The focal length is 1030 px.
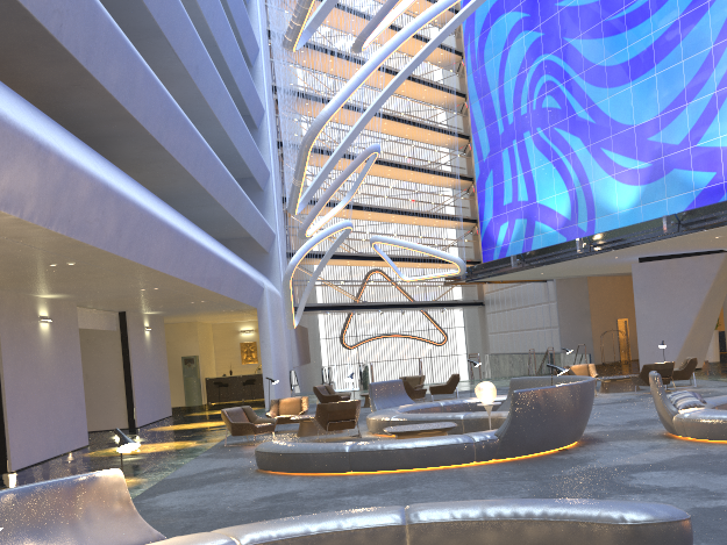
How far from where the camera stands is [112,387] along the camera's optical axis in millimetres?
29864

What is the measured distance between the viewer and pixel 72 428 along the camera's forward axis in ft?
76.1

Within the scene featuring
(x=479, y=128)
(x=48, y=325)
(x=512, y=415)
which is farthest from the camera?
(x=479, y=128)

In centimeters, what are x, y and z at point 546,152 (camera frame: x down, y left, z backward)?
(-446, -684, -3922)

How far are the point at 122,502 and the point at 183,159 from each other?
15082 mm

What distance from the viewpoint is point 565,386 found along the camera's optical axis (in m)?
14.8

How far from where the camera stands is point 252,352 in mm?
46619

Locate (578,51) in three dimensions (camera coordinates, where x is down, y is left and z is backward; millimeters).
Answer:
(-7640, -7471, -36629)

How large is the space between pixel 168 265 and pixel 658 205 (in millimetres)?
18558

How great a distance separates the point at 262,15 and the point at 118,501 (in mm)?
40853

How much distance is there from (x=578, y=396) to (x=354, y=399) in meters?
21.4

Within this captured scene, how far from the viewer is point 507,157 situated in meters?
42.4

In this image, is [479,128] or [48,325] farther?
[479,128]

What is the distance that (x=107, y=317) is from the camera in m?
29.0

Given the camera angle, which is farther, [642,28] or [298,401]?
[642,28]

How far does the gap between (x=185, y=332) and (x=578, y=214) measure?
16593 millimetres

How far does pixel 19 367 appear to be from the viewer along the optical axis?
20030 mm

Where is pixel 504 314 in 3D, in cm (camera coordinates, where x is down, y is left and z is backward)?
(242, -807, -5925)

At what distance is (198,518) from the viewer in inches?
449

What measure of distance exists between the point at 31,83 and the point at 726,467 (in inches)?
498

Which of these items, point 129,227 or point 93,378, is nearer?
point 129,227

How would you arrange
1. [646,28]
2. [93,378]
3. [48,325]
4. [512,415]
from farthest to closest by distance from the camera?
[646,28] > [93,378] > [48,325] > [512,415]

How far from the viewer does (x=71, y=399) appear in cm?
2336
